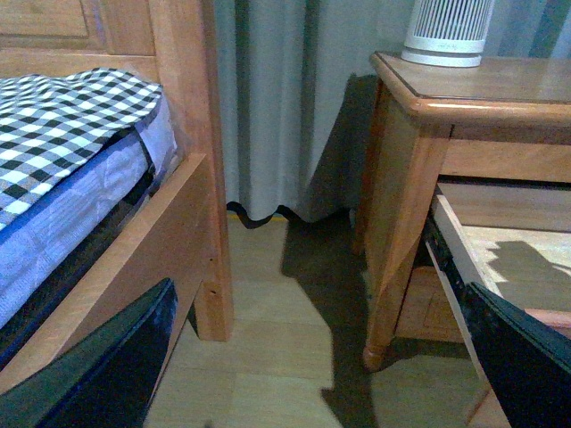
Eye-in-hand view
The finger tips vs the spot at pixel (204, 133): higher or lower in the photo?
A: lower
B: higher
A
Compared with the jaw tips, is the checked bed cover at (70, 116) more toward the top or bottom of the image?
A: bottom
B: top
B
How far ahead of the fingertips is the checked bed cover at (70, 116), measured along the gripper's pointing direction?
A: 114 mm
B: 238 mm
B
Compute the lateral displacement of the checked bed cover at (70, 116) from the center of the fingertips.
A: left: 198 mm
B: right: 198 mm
A
